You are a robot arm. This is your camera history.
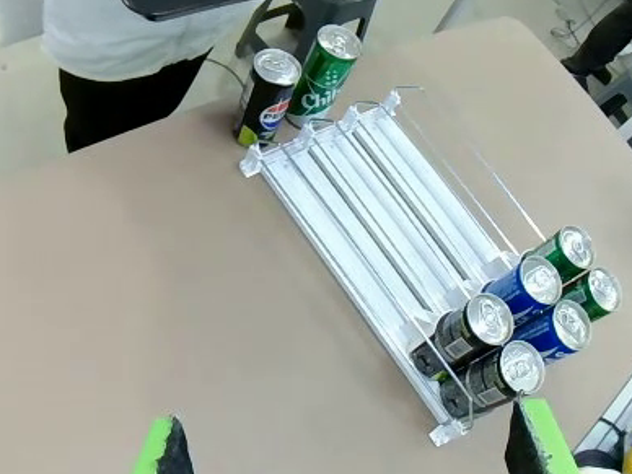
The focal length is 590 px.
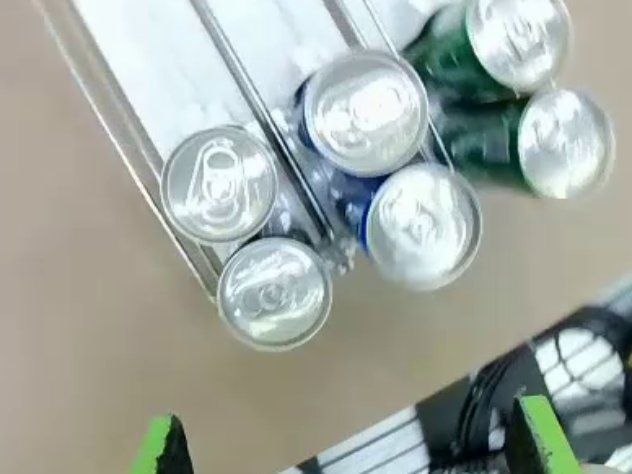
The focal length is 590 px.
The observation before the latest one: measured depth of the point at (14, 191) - 564mm
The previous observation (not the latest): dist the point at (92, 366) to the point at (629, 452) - 795mm
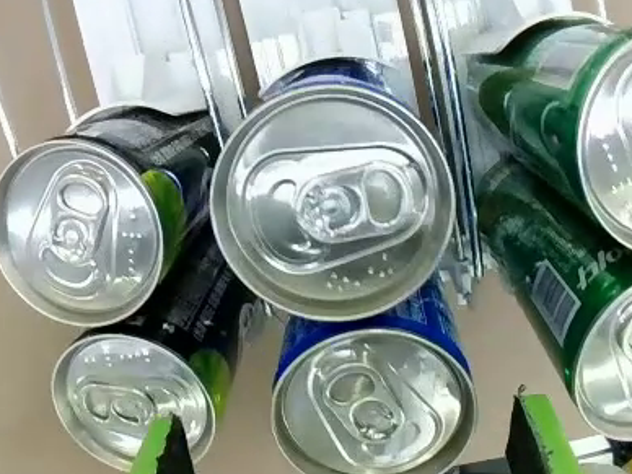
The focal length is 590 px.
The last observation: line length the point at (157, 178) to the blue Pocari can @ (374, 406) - 80mm
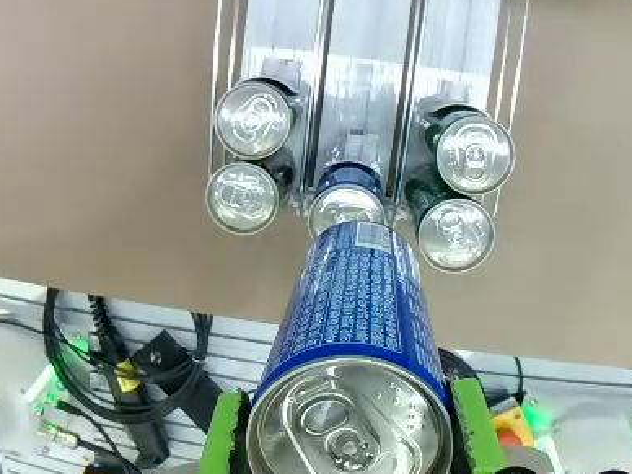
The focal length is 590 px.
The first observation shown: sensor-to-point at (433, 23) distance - 2402mm
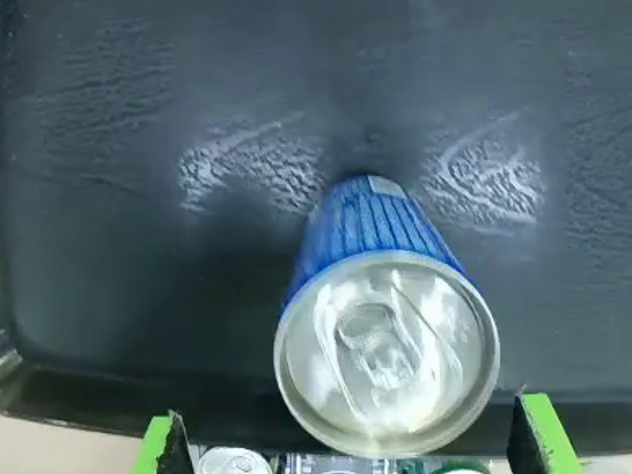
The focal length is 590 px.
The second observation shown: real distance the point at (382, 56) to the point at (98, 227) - 232mm
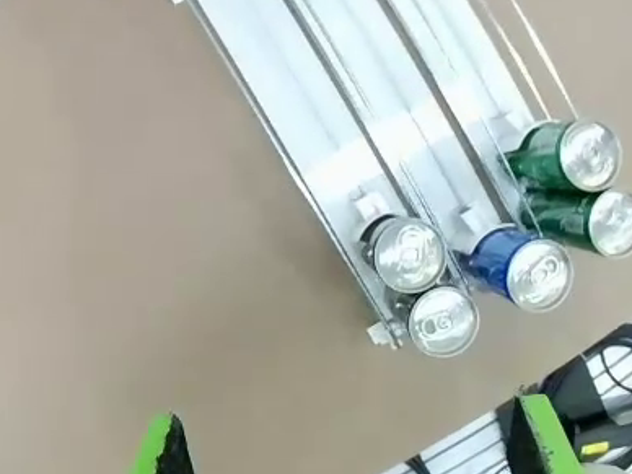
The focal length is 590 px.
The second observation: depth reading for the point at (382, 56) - 235mm
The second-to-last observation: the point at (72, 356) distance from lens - 368mm
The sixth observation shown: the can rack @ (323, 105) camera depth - 509mm
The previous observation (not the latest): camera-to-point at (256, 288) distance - 346mm
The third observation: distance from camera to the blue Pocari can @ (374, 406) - 140mm
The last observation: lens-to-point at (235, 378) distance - 534mm
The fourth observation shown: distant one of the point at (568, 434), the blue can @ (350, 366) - The point at (568, 434)
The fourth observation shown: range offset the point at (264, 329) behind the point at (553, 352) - 173mm
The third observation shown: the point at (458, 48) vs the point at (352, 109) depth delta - 120mm
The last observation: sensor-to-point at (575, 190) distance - 397mm
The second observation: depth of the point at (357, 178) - 255mm
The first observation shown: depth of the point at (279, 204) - 661mm
